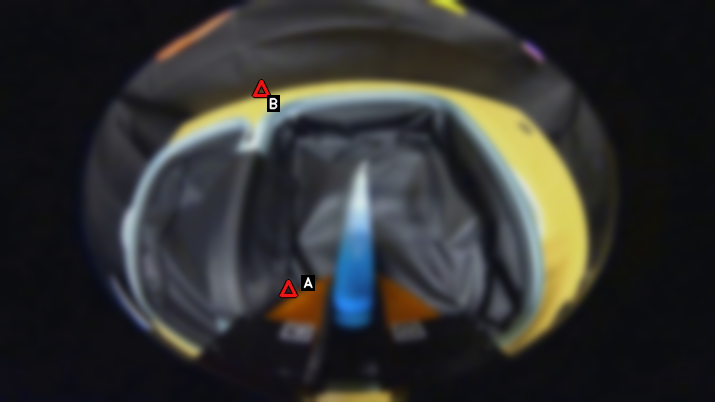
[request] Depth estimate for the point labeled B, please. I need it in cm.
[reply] 30
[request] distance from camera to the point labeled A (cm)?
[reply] 15
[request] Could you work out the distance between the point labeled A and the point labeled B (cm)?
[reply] 46
